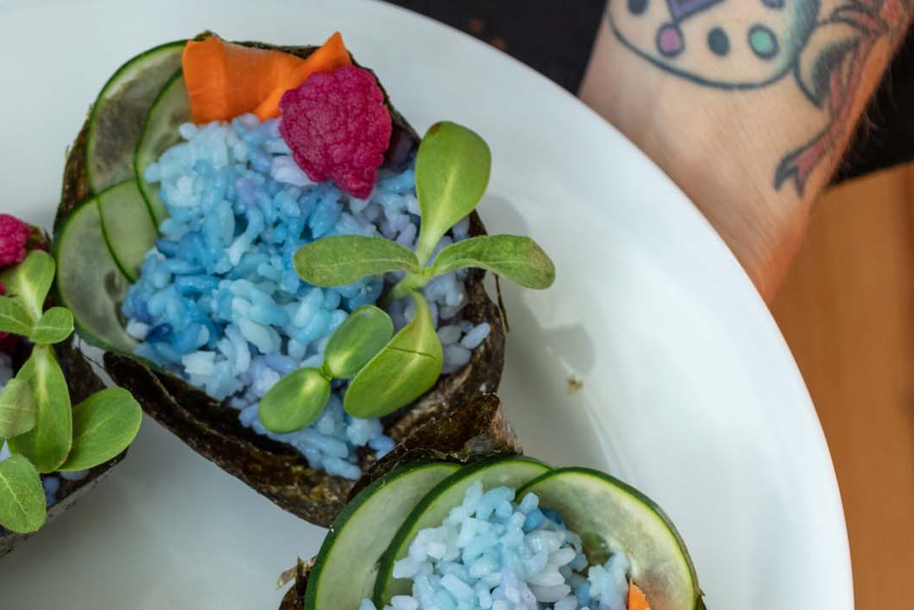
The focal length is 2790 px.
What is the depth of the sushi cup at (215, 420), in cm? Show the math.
Opposite edges: (113, 75), (503, 447)
Real size ≈ 10.8 cm
Size in pixels = √((503 − 113)² + (447 − 75)²) = 539 px
Distance = focal length × real size / size in pixels = 2790 × 10.8 / 539 = 55.9 cm
